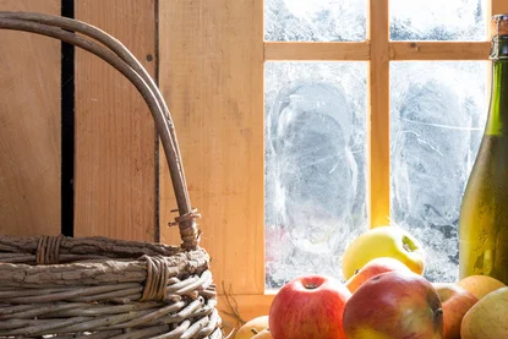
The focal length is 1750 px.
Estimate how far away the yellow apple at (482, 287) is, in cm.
141.5
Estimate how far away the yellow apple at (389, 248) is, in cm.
147.5
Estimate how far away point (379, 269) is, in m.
1.39
